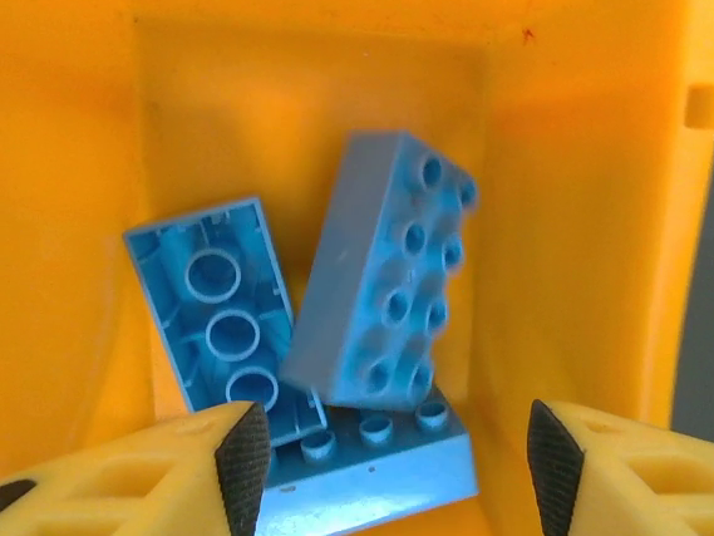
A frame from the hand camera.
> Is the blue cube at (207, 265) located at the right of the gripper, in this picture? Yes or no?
No
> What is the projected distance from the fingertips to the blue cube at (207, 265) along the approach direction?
About 35 millimetres
